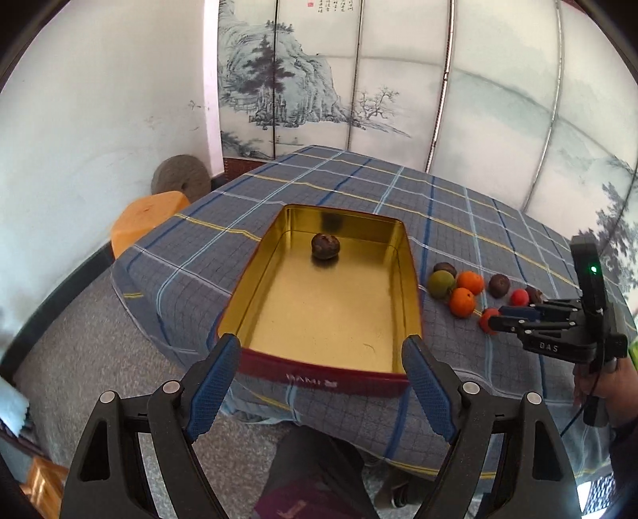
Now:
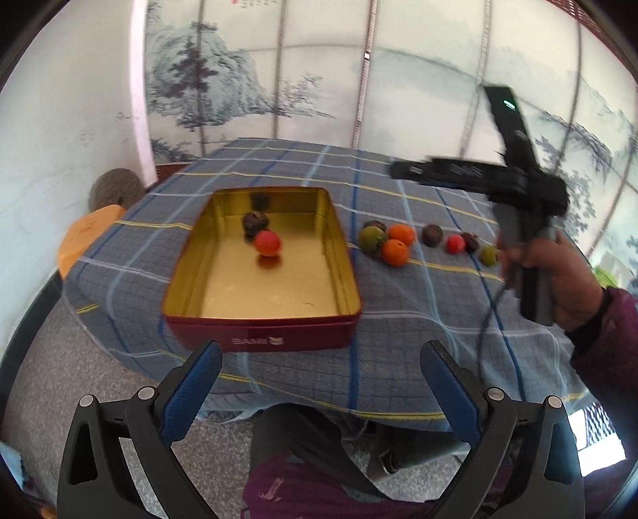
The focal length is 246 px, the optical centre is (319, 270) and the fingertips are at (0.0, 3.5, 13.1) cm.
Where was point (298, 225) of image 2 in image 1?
[367, 254]
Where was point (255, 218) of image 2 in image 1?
[326, 242]
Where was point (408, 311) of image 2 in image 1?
[464, 370]
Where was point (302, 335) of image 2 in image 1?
[356, 383]
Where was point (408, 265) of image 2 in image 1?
[472, 316]
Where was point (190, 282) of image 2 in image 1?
[249, 299]
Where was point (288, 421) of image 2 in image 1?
[318, 445]
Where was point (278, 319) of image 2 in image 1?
[335, 367]
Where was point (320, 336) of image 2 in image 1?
[376, 387]
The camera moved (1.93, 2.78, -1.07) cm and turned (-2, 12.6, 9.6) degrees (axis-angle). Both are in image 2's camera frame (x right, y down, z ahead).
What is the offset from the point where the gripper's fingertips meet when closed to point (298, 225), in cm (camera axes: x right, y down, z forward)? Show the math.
Match in image 1: (367, 254)
Lens distortion: small
With the camera's turn undone = (367, 254) rotated by (2, -12.6, -9.6) degrees = (309, 243)
Shift in y = 243 - 225 = 18 px
Pixels from centre = 243 - 270 = -27 px
Depth = (focal length * move down - pixels from centre * move ahead) / shift = (246 * 2.78 - (-27) * (-1.07)) / 18 = (683.88 - 28.89) / 18 = 654.99 / 18 = 36.4 cm
Right of the camera = (x - centre x) * depth / focal length = (298 - 319) * 36.4 / 246 = -3.1 cm
Down from the camera = (y - centre y) * depth / focal length = (225 - 270) * 36.4 / 246 = -6.7 cm
Offset = (right, down, depth) - fingertips = (-3.1, -6.7, 36.4) - (0.0, 3.5, 13.1) = (-3.1, -10.2, 23.3) cm
Between the fingers? no
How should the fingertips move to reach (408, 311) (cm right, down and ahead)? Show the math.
Match in image 1: (464, 370)
Lens distortion: too large to triangulate
Depth: about 25.3 cm
Right of the camera: about 9.7 cm
Down from the camera: about 4.5 cm
Offset = (right, down, depth) - fingertips = (9.7, 4.5, 25.3) - (0.0, 3.5, 13.1) = (9.7, 1.0, 12.2) cm
Between the fingers? no
